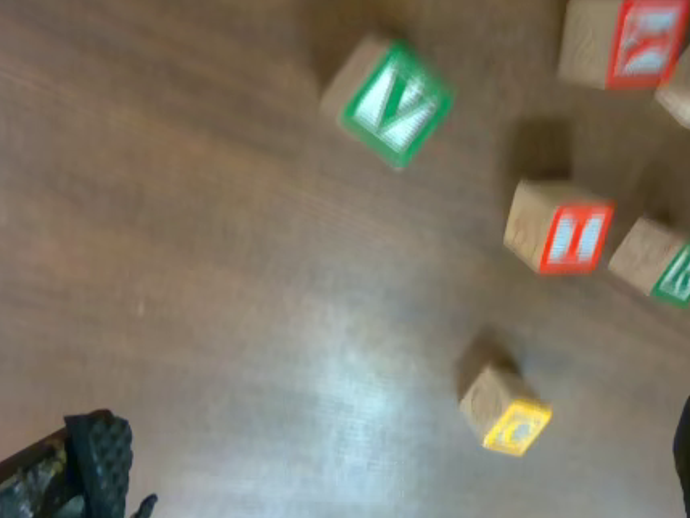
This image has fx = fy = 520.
### what is distance between the spot at (583, 380) and the spot at (92, 84)
Report lengths in centimeters. A rough figure will do. Answer in JSON.
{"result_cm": 29}

### Distance of the spot at (92, 84) from camera < 28 centimeters? Answer in JSON.
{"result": true}

### Depth to the spot at (583, 380), please. Report lengths in centimeters. A rough figure will do. Answer in JSON.
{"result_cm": 30}

